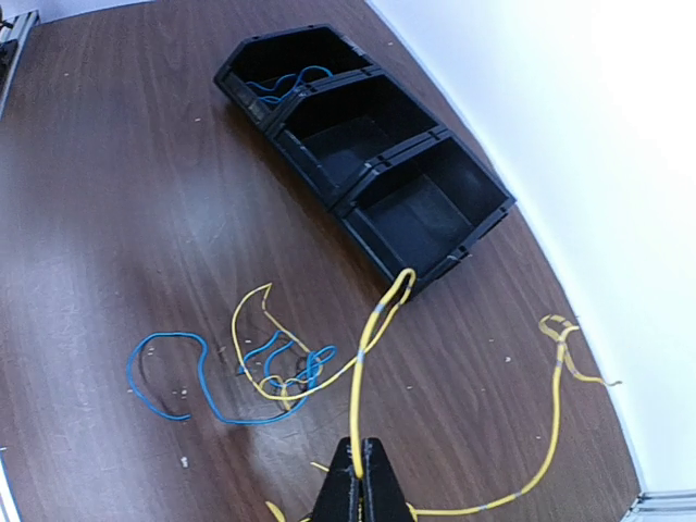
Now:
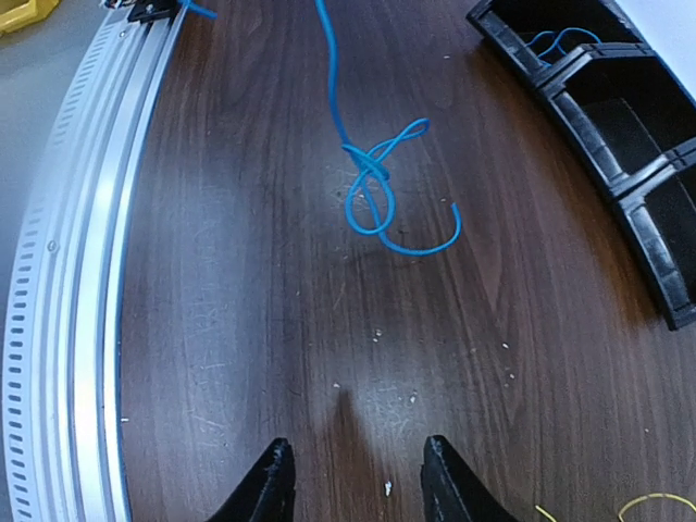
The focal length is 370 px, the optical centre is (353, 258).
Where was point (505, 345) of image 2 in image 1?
[248, 340]
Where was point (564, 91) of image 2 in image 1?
[285, 130]
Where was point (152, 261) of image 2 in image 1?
[0, 327]
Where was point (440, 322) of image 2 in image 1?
[194, 332]
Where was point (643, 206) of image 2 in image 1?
[355, 207]
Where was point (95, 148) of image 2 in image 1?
out of view
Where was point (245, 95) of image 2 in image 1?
[46, 185]
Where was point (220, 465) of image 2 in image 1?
[71, 466]
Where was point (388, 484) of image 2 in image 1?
[185, 458]
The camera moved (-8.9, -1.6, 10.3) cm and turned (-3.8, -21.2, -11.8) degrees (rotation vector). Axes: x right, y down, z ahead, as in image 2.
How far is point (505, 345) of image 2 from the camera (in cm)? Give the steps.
In image 1: (248, 340)
Lens distortion: too large to triangulate
Estimated depth: about 23.8 cm
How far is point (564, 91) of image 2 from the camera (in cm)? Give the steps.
In image 1: (285, 130)
Lens distortion: too large to triangulate
Estimated depth: about 26.8 cm
